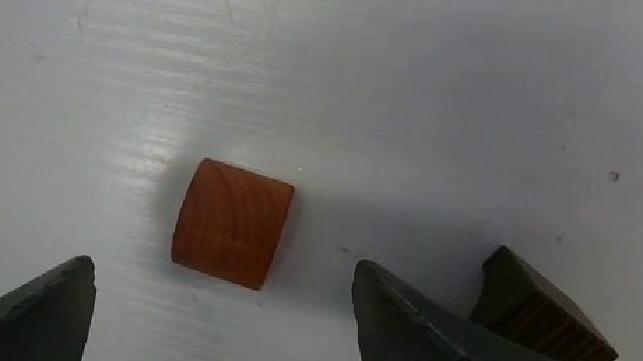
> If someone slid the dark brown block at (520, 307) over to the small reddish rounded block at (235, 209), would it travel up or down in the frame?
up
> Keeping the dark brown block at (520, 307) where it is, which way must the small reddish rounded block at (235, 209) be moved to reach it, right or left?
right
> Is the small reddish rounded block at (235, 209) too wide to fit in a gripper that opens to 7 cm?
no
